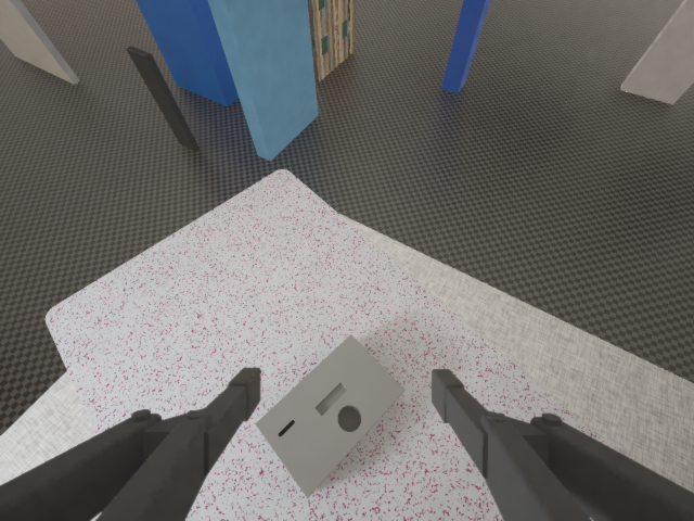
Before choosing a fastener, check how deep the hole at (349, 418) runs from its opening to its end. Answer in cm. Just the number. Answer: 2.1
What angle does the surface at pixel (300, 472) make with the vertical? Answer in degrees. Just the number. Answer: 90
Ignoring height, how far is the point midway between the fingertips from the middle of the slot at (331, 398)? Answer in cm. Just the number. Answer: 2.8
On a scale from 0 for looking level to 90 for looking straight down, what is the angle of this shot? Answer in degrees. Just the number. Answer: 59
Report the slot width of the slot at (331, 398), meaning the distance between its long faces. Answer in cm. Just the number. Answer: 1.1
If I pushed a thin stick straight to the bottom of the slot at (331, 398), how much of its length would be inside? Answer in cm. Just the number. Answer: 0.6
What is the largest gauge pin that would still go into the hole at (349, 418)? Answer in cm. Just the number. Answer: 2.4
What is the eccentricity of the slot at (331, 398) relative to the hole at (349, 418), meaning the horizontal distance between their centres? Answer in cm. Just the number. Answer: 2.6
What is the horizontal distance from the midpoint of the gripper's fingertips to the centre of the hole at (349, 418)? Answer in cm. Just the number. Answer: 0.3
